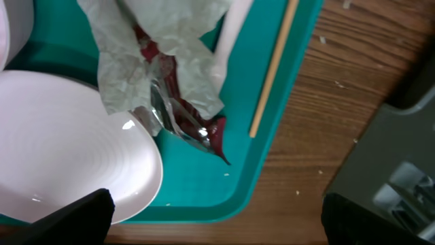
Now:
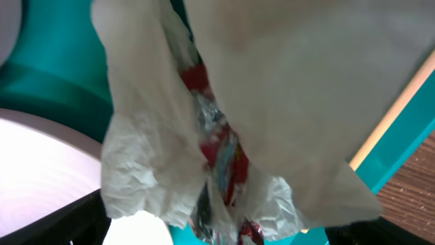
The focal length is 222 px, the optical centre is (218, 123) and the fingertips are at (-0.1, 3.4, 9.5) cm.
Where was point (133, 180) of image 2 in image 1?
[117, 90]
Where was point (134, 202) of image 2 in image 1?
[121, 103]
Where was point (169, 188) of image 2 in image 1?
[135, 86]
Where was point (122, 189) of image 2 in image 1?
[113, 96]
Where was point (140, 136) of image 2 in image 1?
[116, 63]
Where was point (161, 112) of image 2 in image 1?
[124, 46]
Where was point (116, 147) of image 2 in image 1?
[105, 72]
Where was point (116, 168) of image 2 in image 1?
[107, 84]
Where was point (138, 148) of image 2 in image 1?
[116, 70]
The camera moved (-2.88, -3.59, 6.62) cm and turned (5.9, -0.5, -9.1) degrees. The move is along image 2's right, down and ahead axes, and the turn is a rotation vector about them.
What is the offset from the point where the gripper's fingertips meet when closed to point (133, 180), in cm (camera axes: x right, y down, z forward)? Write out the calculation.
Match in image 1: (117, 90)
Lens distortion: small
With the camera's turn undone = (117, 90) rotated by (-5.9, 0.5, 9.1) degrees = (125, 98)
Shift in y = 98 − 180 = -82 px
Pixels from centre = 98 − 123 = -25 px
Depth = (focal length × move down − pixels from centre × move ahead) ÷ shift = (222 × (-3.59) − (-25) × 6.62) ÷ (-82) = (-796.98 − (-165.5)) ÷ (-82) = -631.48 ÷ (-82) = 7.7 cm
Right of the camera = (x − centre x) × depth ÷ focal length = (133 − 218) × 7.7 ÷ 222 = -2.9 cm
Down from the camera = (y − centre y) × depth ÷ focal length = (180 − 123) × 7.7 ÷ 222 = 2.0 cm
Offset = (right, down, depth) − fingertips = (-2.9, 2.0, 7.7) − (-0.1, 3.4, 9.5) = (-2.8, -1.4, -1.8) cm
Between the fingers? no
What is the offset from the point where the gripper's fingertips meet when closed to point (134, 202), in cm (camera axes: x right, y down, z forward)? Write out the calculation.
Match in image 1: (121, 103)
Lens distortion: small
With the camera's turn undone = (121, 103) rotated by (-5.9, 0.5, 9.1) degrees = (127, 111)
Shift in y = 111 − 202 = -91 px
Pixels from centre = 111 − 123 = -12 px
Depth = (focal length × move down − pixels from centre × move ahead) ÷ shift = (222 × (-3.59) − (-12) × 6.62) ÷ (-91) = (-796.98 − (-79.44)) ÷ (-91) = -717.54 ÷ (-91) = 7.9 cm
Right of the camera = (x − centre x) × depth ÷ focal length = (134 − 218) × 7.9 ÷ 222 = -3.0 cm
Down from the camera = (y − centre y) × depth ÷ focal length = (202 − 123) × 7.9 ÷ 222 = 2.8 cm
Offset = (right, down, depth) − fingertips = (-3.0, 2.8, 7.9) − (-0.1, 3.4, 9.5) = (-2.9, -0.6, -1.6) cm
Between the fingers? maybe
